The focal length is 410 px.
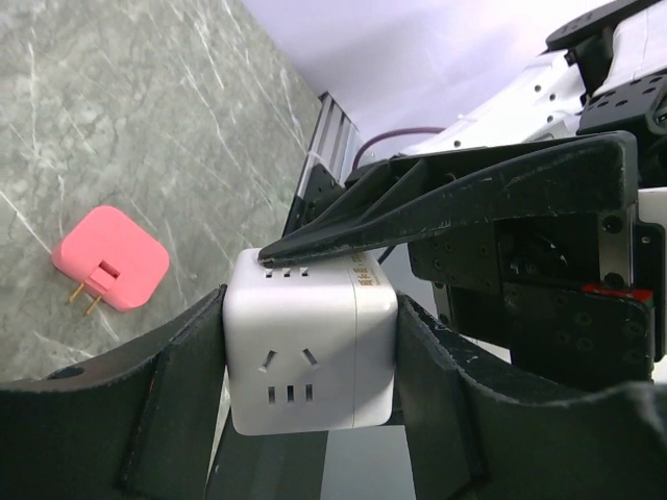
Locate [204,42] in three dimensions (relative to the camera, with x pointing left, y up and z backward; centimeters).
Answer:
(14.6, 24.1, -46.4)

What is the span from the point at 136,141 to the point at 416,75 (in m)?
0.466

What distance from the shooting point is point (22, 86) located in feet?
0.915

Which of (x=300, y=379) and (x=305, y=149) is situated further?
(x=305, y=149)

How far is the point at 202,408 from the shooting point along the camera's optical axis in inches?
4.44

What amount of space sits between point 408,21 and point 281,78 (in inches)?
7.89

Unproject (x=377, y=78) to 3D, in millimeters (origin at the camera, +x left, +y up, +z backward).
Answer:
(-74, 282, -659)

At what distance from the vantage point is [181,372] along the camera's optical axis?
9.7 centimetres

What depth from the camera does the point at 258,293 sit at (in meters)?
0.130

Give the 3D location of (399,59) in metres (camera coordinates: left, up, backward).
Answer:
(-0.105, 0.299, -0.629)

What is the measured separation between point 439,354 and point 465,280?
0.310 feet

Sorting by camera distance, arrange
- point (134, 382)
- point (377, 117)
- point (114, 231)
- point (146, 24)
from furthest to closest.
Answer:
1. point (377, 117)
2. point (146, 24)
3. point (114, 231)
4. point (134, 382)

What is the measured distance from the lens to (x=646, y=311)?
127mm

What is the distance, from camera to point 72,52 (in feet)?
1.047

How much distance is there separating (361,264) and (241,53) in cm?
46.7

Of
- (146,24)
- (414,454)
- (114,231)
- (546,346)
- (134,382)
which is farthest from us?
(146,24)

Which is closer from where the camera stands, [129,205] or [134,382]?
[134,382]

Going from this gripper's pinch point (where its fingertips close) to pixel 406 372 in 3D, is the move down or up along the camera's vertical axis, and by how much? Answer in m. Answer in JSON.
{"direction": "down", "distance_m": 0.020}

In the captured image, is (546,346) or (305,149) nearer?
(546,346)

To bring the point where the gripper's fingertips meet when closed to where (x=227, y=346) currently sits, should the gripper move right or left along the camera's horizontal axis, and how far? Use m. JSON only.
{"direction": "left", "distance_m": 0.028}

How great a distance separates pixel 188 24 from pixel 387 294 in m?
0.452

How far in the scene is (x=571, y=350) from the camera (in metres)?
0.149

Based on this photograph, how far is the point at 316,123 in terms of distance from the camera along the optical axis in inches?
24.41

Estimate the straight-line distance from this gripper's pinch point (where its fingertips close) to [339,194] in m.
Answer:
0.401

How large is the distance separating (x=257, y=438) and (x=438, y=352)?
0.936ft

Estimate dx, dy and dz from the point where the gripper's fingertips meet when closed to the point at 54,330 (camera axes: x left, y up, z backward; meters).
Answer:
(0.162, -0.030, -0.095)

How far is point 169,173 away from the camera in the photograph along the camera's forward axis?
0.356m
